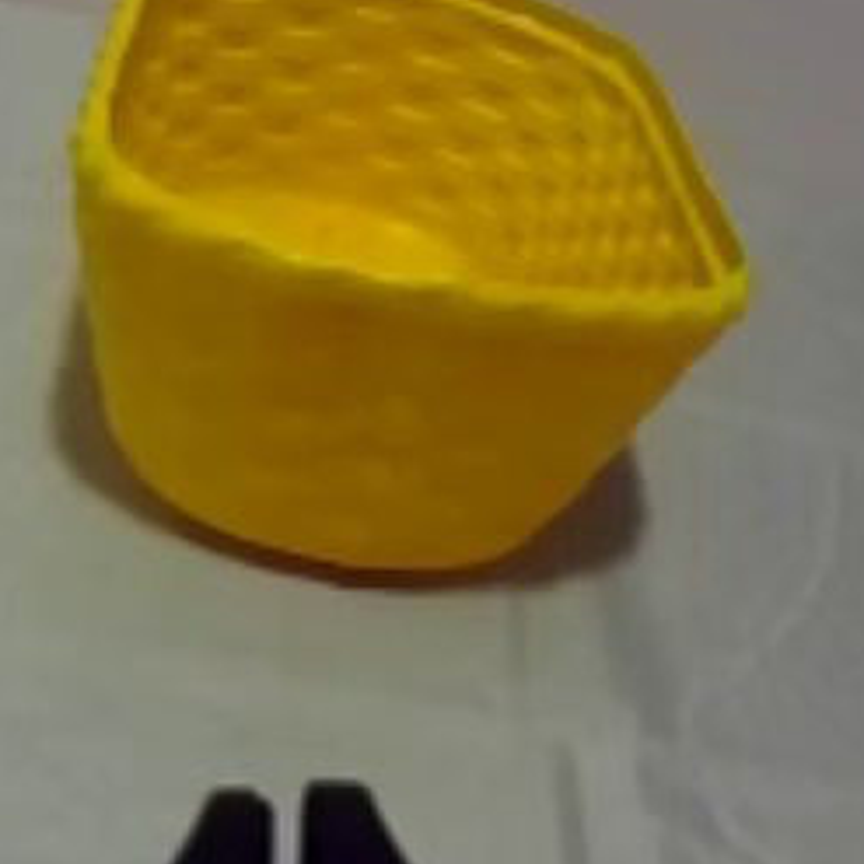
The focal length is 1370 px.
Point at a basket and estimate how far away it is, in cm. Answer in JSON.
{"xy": [418, 176], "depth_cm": 49.4}
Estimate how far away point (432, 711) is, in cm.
35.3
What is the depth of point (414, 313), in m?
0.301
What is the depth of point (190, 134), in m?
0.469
